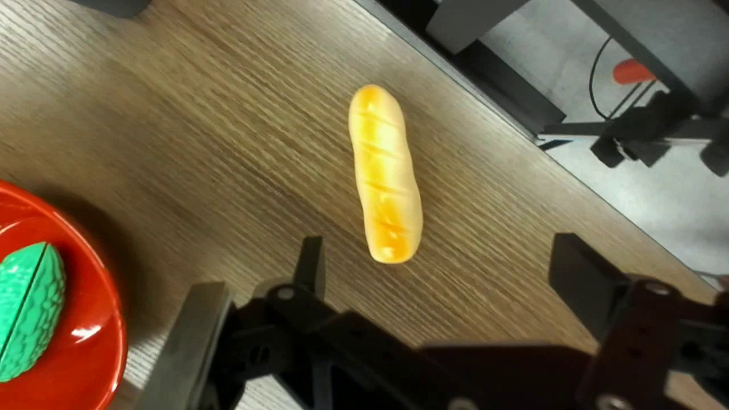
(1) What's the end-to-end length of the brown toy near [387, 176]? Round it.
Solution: 10 centimetres.
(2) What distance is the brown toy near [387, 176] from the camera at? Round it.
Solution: 23 centimetres.
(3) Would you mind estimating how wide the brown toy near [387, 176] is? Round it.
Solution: 3 centimetres.
